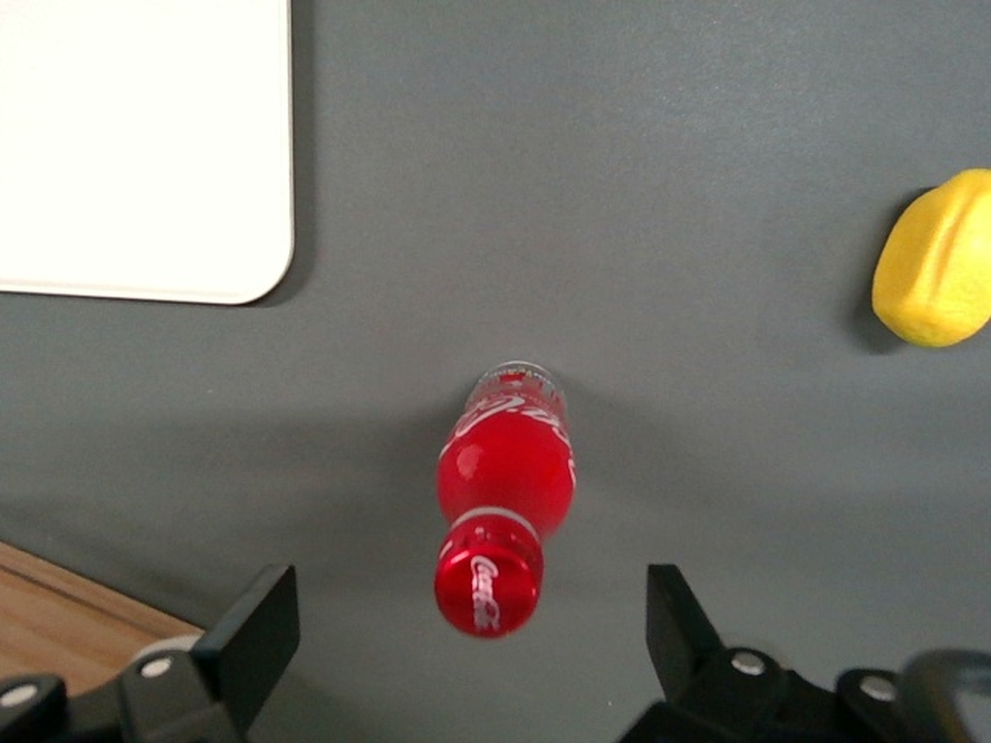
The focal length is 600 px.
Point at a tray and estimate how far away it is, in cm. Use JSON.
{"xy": [141, 141], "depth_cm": 30.4}
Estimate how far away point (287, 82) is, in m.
0.293
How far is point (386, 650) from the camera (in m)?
0.359
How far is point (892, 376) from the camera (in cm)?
31.3
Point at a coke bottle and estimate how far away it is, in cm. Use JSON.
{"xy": [499, 519], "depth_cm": 15.9}
